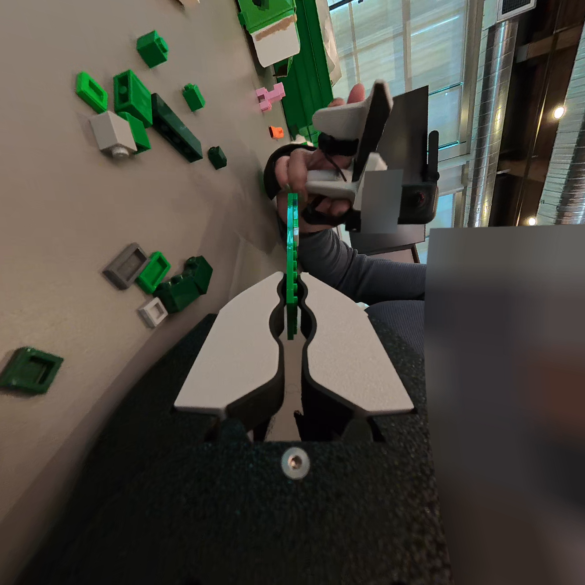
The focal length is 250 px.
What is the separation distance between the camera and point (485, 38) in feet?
8.879

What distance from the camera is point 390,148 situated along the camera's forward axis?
2.714 m

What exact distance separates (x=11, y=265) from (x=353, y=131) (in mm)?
232

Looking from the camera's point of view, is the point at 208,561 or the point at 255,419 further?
the point at 255,419

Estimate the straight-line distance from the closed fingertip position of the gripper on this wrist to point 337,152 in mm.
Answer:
163

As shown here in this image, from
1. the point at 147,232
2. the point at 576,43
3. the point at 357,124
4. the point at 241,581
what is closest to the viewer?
the point at 241,581

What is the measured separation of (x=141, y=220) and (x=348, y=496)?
0.106 meters

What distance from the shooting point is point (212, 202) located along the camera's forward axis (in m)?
0.153

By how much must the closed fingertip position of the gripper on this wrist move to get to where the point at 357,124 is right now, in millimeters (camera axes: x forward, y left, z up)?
(58, -53, 129)

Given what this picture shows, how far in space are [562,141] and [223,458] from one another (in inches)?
135.11

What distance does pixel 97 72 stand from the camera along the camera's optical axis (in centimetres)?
8.7

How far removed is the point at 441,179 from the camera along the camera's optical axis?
13.353 ft

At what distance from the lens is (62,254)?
6.4 cm

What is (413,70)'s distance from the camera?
3.391m

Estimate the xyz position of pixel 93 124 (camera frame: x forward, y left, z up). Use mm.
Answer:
(80, 65, 55)

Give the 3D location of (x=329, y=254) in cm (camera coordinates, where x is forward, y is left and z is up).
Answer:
(42.0, -6.4, 6.5)

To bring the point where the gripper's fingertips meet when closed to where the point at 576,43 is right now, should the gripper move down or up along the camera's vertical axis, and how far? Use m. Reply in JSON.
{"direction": "up", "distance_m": 2.272}

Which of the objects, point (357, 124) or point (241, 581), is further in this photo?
point (357, 124)

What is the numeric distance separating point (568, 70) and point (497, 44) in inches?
29.04

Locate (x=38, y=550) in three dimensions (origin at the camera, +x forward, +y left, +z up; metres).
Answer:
(0.050, 0.051, -0.052)

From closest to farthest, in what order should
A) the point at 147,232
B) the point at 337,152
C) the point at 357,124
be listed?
the point at 147,232
the point at 357,124
the point at 337,152

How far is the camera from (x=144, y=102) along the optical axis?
0.317 feet

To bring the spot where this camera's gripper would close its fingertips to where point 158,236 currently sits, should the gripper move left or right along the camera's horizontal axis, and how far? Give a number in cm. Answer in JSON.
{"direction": "left", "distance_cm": 5.5}

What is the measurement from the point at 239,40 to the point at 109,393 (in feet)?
1.380

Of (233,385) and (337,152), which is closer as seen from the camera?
(233,385)

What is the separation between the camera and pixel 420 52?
10.763 feet

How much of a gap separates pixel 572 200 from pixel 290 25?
3138mm
